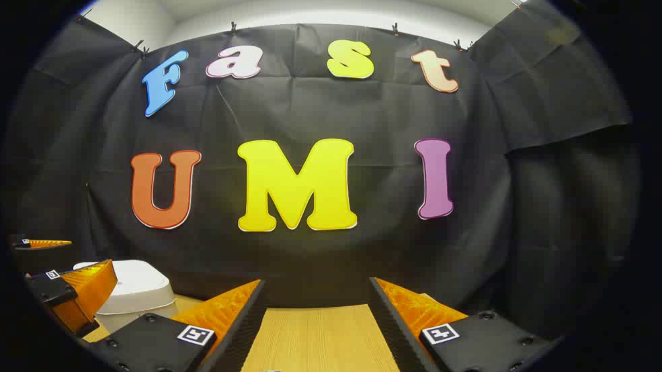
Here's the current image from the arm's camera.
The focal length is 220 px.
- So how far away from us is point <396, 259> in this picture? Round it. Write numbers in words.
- Sixty-eight centimetres.
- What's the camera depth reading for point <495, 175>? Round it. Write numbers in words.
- Seventy-four centimetres.
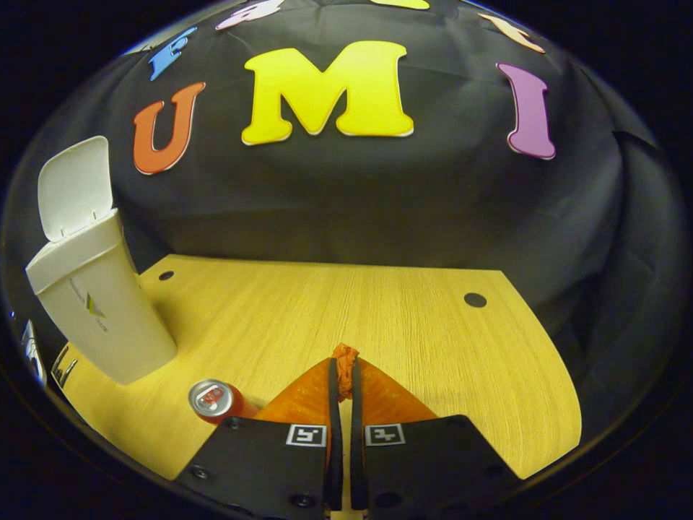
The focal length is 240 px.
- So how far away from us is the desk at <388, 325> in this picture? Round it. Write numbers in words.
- Forty-two centimetres.
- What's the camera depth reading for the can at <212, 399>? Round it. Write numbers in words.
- Fifteen centimetres.
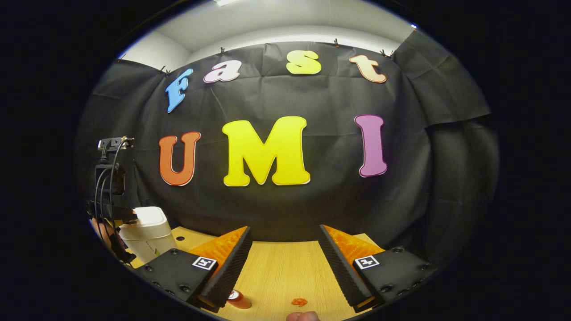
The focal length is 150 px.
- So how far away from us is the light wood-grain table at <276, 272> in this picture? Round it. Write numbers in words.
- Forty centimetres.
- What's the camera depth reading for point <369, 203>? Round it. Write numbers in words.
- Fifty-eight centimetres.
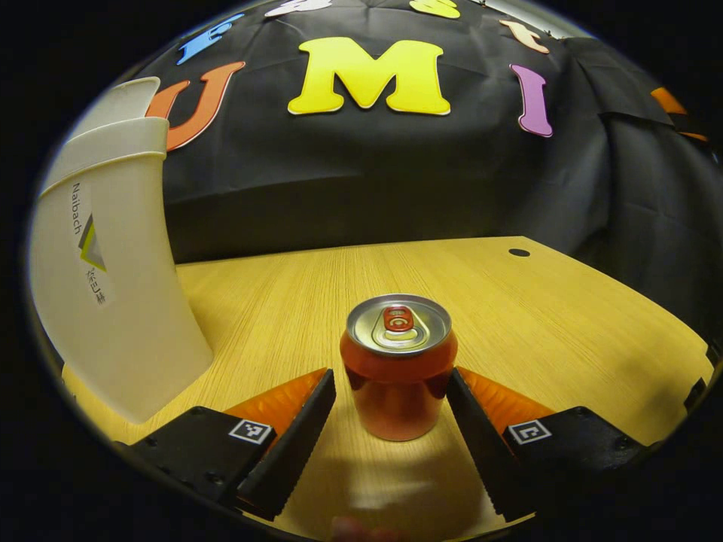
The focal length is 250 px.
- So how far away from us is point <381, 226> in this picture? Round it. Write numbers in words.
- Fifty-four centimetres.
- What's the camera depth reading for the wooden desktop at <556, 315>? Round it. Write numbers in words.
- Twenty-four centimetres.
